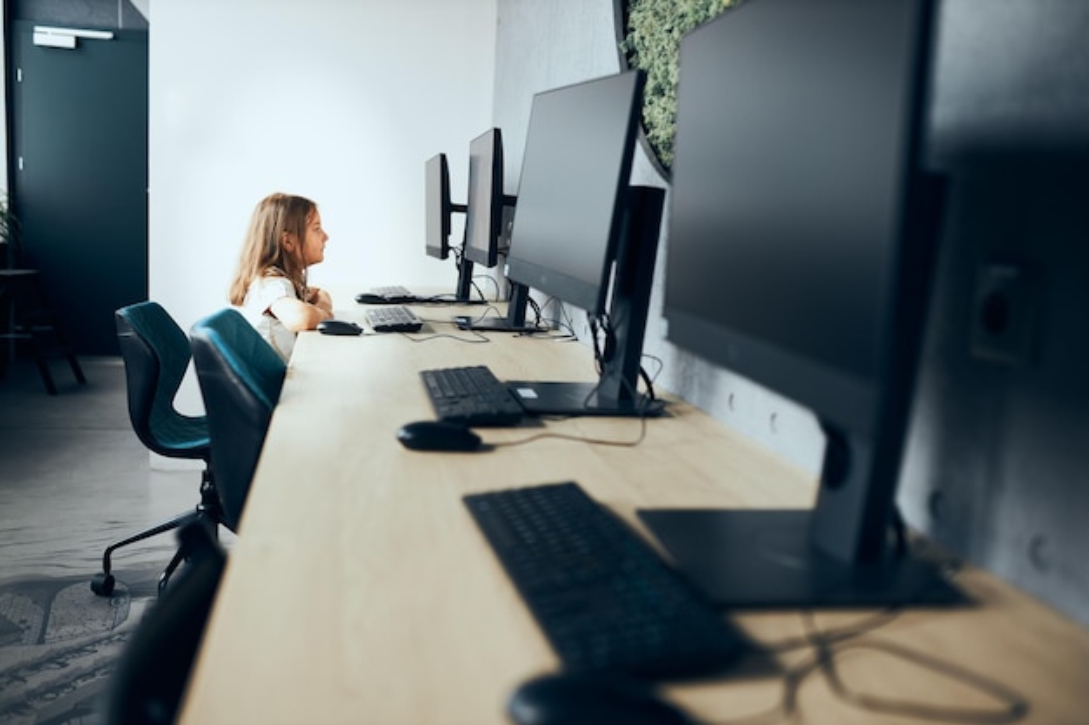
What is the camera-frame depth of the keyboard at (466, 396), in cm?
157.5
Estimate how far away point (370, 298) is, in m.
3.349
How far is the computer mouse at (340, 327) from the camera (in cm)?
246.5
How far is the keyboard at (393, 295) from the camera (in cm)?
346.9
